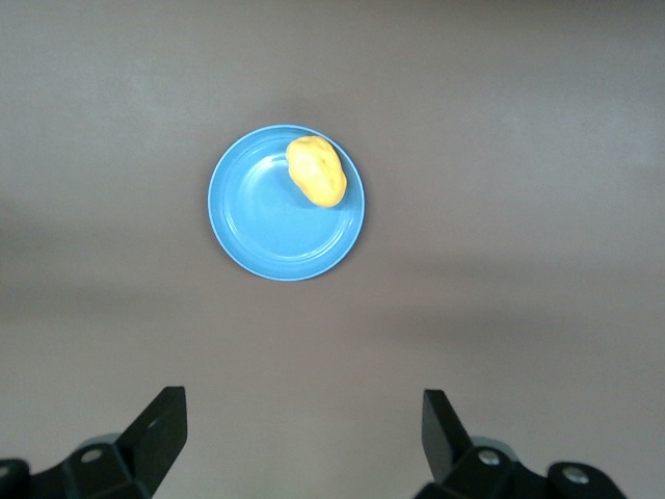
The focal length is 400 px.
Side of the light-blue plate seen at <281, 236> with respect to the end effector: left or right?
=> Left
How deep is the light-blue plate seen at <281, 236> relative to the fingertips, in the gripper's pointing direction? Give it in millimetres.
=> 380 millimetres
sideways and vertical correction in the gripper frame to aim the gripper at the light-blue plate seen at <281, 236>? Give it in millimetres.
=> 58 millimetres left, then 36 millimetres up
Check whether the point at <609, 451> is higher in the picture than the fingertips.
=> No
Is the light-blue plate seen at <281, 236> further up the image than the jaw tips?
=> Yes
